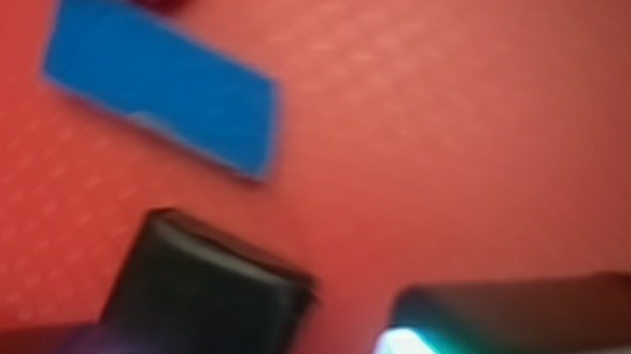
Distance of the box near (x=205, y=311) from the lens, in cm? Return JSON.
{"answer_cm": 14.3}

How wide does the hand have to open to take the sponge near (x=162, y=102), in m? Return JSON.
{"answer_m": 0.024}

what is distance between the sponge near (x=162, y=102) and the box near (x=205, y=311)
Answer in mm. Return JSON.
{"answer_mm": 53}

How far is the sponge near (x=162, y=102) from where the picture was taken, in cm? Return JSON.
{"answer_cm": 14.5}

